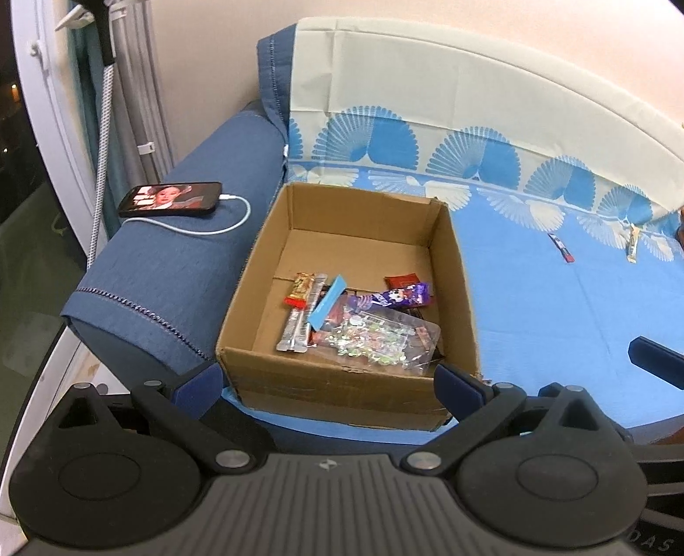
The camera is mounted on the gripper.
the sofa armrest near (172, 272) vs the cardboard box near (364, 238) nearer camera: the sofa armrest
the spot at (532, 128) depth (from camera): 69.7 centimetres
extra depth of the spot at (153, 387) over the spot at (126, 492): 4.8 centimetres
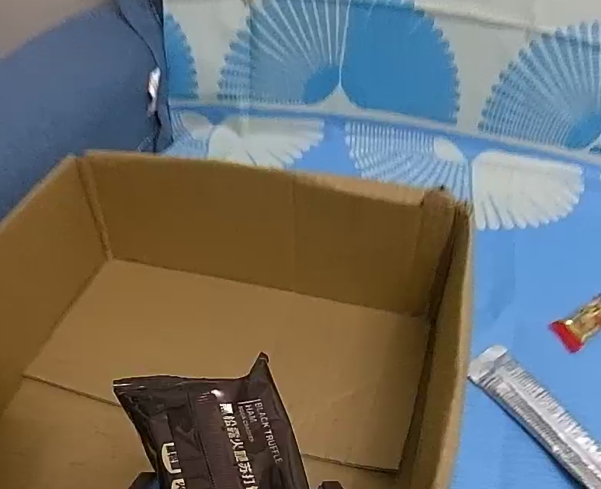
the black cracker packet near (239, 487) vs the spot at (74, 391) nearer camera: the black cracker packet near (239, 487)
the spot at (271, 487) depth (from camera): 12.0 centimetres
extra depth of the small red candy near (588, 322) over the spot at (352, 442): 10.5 centimetres
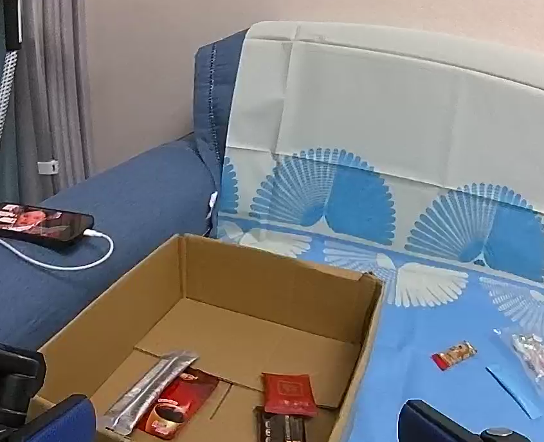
the hose near (1, 104) vs the silver stick pack near (153, 390) nearer camera: the silver stick pack
the spot at (286, 174) depth (from camera): 89.3 centimetres
